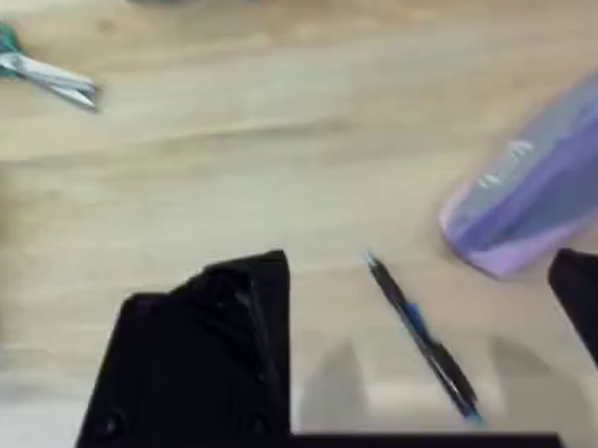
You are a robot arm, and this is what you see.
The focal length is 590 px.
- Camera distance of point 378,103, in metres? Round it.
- Around 0.52 m
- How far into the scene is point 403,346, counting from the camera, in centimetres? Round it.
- Around 44 cm
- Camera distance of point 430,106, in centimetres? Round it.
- Around 51 cm
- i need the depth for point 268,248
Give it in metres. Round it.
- Around 0.49 m
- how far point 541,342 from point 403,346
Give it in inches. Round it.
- Around 4 in
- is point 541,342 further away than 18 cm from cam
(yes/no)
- Yes
